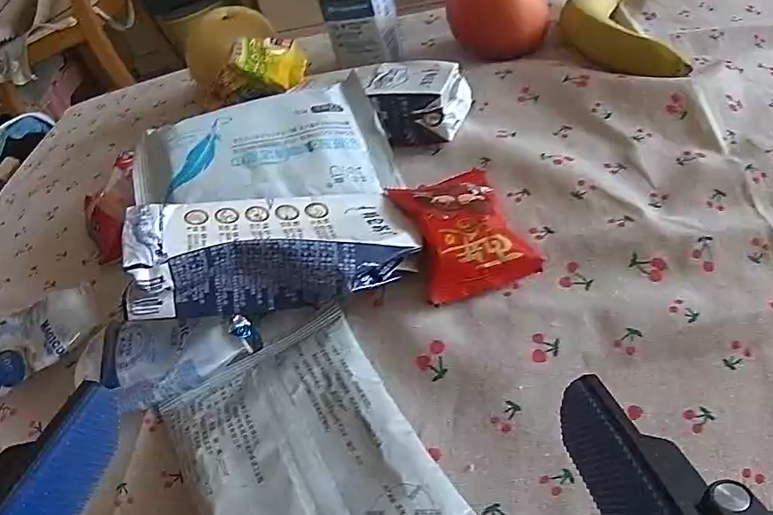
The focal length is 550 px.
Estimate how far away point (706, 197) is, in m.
0.23
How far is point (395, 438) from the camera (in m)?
0.18
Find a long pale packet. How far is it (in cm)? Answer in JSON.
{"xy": [324, 488], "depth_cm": 17.2}
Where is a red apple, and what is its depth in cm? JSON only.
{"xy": [496, 10], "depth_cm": 34.8}
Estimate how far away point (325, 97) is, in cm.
31.2
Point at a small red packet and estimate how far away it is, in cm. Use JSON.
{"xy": [465, 236], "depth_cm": 23.5}
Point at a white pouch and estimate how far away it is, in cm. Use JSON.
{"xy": [270, 152], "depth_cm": 28.6}
